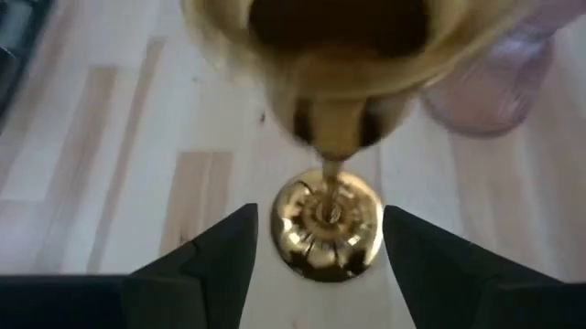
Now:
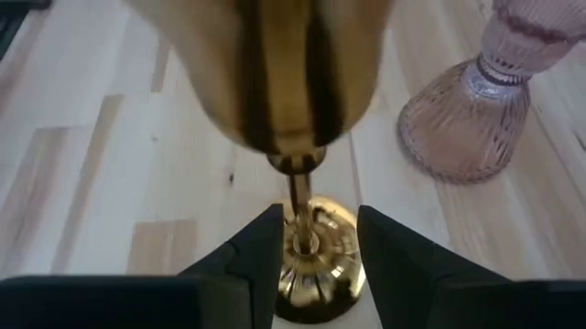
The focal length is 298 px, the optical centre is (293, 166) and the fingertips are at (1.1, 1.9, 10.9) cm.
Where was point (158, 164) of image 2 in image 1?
[198, 103]
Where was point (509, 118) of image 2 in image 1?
[529, 73]
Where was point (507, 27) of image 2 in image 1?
out of view
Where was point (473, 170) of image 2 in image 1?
[488, 124]
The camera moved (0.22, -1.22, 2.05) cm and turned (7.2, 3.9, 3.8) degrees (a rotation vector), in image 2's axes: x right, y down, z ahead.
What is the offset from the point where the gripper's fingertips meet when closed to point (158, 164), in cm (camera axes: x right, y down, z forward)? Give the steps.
In image 1: (198, 103)
Lens distortion: small
Without the rotation = (198, 103) rotated by (-7.2, -3.9, -3.8) degrees = (174, 147)
Disparity in y = 147 - 164 = -17 px
Pixels from centre = 147 - 166 = -19 px
Depth = (focal length · move down - pixels from centre · move ahead) / disparity = (298 · (-1.22) - (-19) · 2.05) / (-17) = (-363.56 - (-38.95)) / (-17) = -324.61 / (-17) = 19.1 cm
Right of the camera = (x - centre x) · depth / focal length = (158 - 293) · 19.1 / 298 = -8.7 cm
Down from the camera = (y - centre y) · depth / focal length = (164 - 166) · 19.1 / 298 = -0.1 cm
Offset = (right, down, depth) - fingertips = (-8.7, -0.1, 19.1) - (1.1, 1.9, 10.9) = (-9.8, -2.0, 8.2) cm
Between the fingers? no
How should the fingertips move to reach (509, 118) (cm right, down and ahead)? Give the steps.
In image 1: (529, 73)
Lens distortion: small
Without the rotation = (529, 73) rotated by (-7.2, -3.9, -3.8) degrees = (486, 103)
Disparity in x = 486 - 509 = -23 px
Pixels from centre = 486 - 293 = 193 px
Depth = (focal length · move right - pixels from centre · move ahead) / disparity = (298 · 0.22 - 193 · 2.05) / (-23) = (65.56 - 395.65) / (-23) = -330.09 / (-23) = 14.4 cm
Right of the camera = (x - centre x) · depth / focal length = (509 - 293) · 14.4 / 298 = 10.4 cm
Down from the camera = (y - centre y) · depth / focal length = (118 - 166) · 14.4 / 298 = -2.3 cm
Offset = (right, down, depth) - fingertips = (10.4, -2.3, 14.4) - (1.1, 1.9, 10.9) = (9.3, -4.2, 3.5) cm
Between the fingers? no
